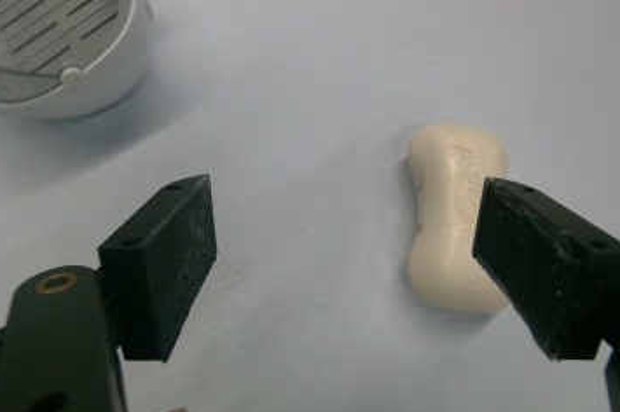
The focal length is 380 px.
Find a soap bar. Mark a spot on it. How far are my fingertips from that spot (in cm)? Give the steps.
Where the fingertips would meet: pixel (338, 193), depth: about 10.8 cm
Soap bar: pixel (456, 152), depth: about 17.8 cm
Forward = object depth - fingertip depth = 17.8 - 10.8 = 7.0 cm
Right of the fingertips: about 5.9 cm
Down from the fingertips: about -2.2 cm
Straight-line distance = sqrt(forward^2 + right^2 + down^2) = sqrt(7.0^2 + 5.9^2 + (-2.2)^2) = 9.4 cm
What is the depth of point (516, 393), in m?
0.170
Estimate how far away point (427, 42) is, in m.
0.239
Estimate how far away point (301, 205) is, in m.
0.194
